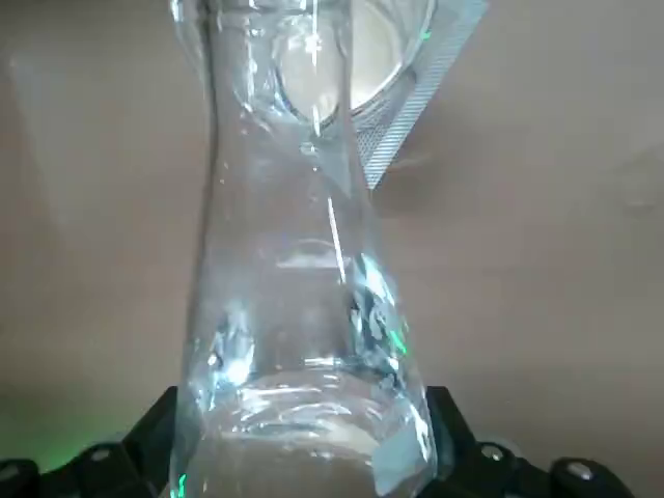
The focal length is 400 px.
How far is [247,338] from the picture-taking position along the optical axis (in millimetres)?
246

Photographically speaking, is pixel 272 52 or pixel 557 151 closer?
pixel 272 52

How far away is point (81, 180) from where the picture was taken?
1.369 ft

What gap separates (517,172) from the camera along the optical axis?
37.7 cm

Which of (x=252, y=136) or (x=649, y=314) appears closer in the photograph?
(x=252, y=136)

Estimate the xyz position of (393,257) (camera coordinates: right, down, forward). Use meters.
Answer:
(0.061, 0.007, 0.407)

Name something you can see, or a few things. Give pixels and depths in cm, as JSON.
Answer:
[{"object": "conical flask", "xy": [301, 311], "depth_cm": 27.4}]

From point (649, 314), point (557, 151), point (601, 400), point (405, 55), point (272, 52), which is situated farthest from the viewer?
point (601, 400)

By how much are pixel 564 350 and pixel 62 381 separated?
575mm

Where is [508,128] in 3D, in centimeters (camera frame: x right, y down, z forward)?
(16.2, -11.3, 36.8)

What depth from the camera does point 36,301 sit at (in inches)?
18.00

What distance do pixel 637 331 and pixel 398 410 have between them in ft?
1.170

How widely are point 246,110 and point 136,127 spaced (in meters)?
0.143

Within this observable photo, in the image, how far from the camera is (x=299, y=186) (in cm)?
34.8

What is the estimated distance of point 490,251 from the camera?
397mm

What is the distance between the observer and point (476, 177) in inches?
15.03

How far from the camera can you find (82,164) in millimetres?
413

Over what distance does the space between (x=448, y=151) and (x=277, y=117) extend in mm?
163
